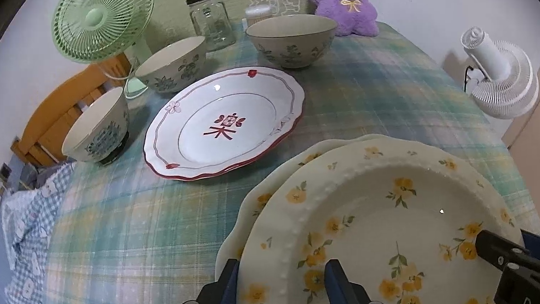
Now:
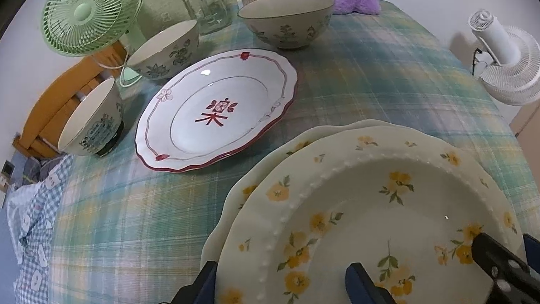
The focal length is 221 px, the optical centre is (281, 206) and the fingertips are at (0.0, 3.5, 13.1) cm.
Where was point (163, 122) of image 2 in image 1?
[172, 133]
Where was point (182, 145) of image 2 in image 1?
[190, 155]
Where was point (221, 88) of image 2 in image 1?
[228, 103]
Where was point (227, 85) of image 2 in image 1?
[234, 101]
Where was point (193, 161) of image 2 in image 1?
[205, 170]
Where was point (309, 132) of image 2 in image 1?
[319, 145]
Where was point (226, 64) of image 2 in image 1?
[234, 80]
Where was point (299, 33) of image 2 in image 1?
[304, 53]
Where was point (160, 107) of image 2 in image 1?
[168, 118]
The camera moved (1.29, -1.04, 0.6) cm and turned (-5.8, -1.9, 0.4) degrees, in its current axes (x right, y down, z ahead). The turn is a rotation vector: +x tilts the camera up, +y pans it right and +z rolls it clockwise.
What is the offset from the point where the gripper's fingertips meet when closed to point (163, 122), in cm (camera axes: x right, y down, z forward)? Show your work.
In image 1: (172, 133)
Lens distortion: too large to triangulate
Depth ~ 21.1 cm
Right of the camera ~ -13.3 cm
Down from the camera ~ -9.5 cm
From the fingertips = (right, down, depth) - fingertips = (-13.3, -9.5, 21.1) - (0.0, 3.5, 13.1) = (-13.3, -13.0, 8.0) cm
Would closing now pinch that exact spot? no
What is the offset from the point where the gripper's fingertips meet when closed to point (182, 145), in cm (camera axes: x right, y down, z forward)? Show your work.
In image 1: (190, 155)
Lens distortion: too large to triangulate
Depth ~ 20.3 cm
Right of the camera ~ -10.2 cm
Down from the camera ~ -6.3 cm
From the fingertips = (right, down, depth) - fingertips = (-10.2, -6.3, 20.3) - (0.0, 3.5, 13.1) = (-10.2, -9.8, 7.2) cm
Would closing now pinch that exact spot? no
